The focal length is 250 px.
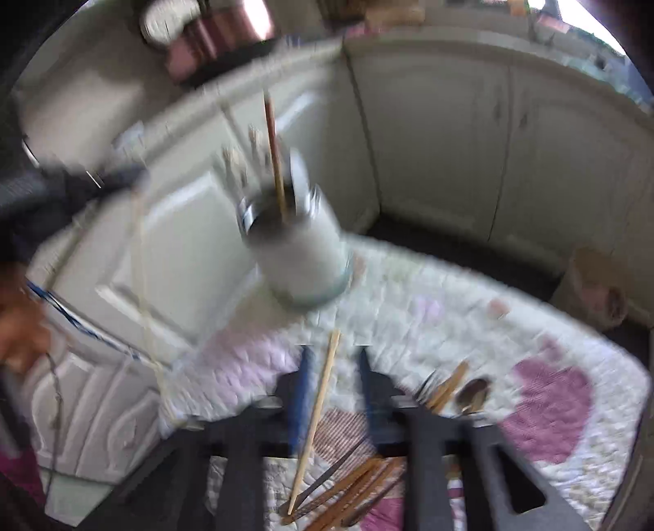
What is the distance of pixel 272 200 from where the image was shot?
0.25 metres

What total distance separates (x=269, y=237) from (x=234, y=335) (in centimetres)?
15.8

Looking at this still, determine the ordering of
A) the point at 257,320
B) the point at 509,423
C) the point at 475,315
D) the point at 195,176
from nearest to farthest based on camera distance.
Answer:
the point at 509,423
the point at 475,315
the point at 257,320
the point at 195,176

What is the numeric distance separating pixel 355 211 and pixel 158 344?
2.409 ft

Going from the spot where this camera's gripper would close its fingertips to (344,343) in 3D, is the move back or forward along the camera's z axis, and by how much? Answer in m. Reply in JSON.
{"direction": "forward", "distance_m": 0.136}

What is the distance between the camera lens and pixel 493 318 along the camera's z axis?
0.23 metres

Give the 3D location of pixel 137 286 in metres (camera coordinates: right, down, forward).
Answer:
(-0.340, -0.006, 0.355)

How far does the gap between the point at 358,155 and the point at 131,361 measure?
2.770 feet

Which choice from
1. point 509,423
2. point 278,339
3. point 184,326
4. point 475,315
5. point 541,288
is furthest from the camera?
point 541,288

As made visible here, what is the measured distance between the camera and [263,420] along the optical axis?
70 millimetres

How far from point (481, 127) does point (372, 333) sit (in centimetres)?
63.4

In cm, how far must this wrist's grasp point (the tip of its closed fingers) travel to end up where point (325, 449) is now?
14.1

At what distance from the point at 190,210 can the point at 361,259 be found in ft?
1.05

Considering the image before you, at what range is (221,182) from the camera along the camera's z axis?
42.2 cm

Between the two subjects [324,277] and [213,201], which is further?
[213,201]

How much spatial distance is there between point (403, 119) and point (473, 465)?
808mm

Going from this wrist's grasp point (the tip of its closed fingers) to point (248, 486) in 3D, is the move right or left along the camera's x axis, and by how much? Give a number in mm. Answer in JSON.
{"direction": "left", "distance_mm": 20}

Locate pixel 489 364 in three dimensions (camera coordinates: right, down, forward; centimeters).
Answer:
(15.9, 7.4, 20.7)

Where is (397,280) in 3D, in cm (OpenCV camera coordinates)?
(8.0, -1.1, 28.7)

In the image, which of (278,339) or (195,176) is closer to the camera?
(278,339)

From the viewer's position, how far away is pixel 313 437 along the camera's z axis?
0.22 meters

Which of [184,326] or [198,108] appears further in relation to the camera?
[184,326]

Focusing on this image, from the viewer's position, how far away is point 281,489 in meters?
0.19

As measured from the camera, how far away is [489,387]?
0.20 metres

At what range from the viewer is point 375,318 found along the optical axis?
0.27 meters

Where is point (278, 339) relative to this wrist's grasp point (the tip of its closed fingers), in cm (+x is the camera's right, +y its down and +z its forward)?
(-6.1, 2.2, 16.1)

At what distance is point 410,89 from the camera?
503 millimetres
